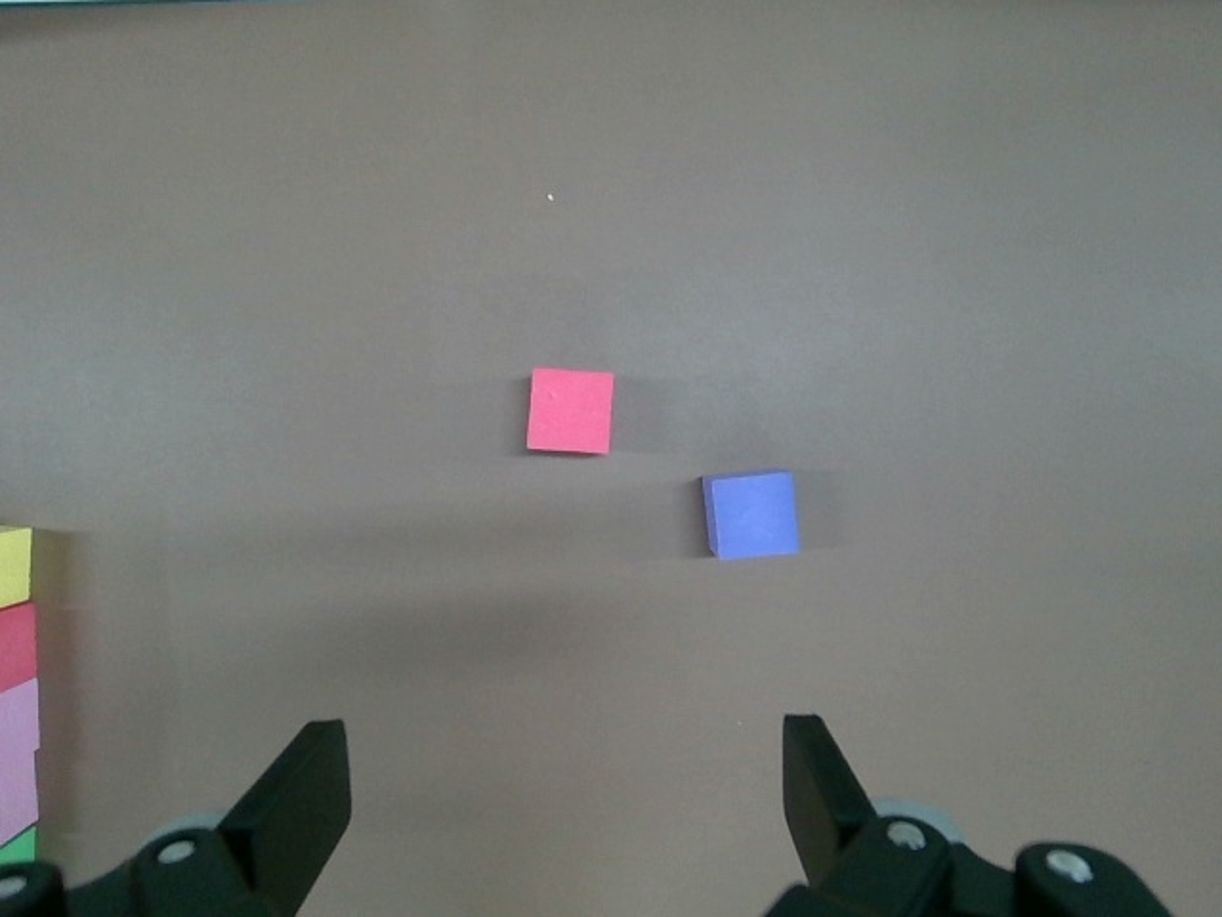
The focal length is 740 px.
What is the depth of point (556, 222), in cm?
58.8
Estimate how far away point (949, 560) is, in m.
0.600
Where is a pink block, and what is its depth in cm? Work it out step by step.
Position in the image: (569, 400)
Edge pixels: (568, 452), (574, 370)
Apparent size = sqrt((574 - 568)**2 + (452 - 370)**2) = 82 px
Real size ~ 5.9 cm
Depth = focal length * real size / apparent size = 740 * 5.9 / 82 = 53.2 cm
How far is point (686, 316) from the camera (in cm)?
59.1
